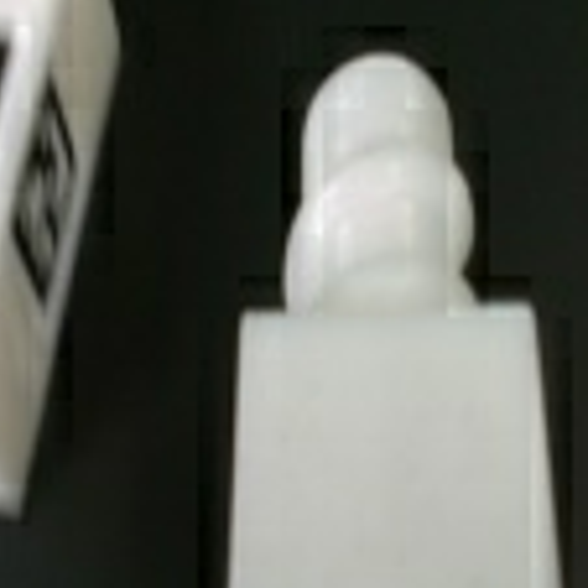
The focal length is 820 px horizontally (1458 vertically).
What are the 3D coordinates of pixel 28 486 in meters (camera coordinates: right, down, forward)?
(-0.049, 0.020, 0.154)

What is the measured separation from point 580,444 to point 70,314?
0.325 feet

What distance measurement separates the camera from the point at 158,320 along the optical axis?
0.162 m

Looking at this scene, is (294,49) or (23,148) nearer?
(23,148)

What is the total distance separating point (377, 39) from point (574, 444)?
0.064 meters

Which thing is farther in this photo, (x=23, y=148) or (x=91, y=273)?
(x=91, y=273)

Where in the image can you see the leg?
(398,517)

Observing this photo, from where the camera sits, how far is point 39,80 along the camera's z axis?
144mm

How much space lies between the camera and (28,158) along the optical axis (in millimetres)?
143

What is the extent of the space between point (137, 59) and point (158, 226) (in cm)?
2.4

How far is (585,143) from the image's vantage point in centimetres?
17.0

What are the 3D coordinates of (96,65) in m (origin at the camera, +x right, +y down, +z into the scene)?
(-0.040, -0.026, 0.167)

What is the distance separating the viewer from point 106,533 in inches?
5.96

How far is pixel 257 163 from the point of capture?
171 mm

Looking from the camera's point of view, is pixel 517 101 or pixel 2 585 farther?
pixel 517 101

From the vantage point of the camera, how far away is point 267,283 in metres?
0.164

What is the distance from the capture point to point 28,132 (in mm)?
142
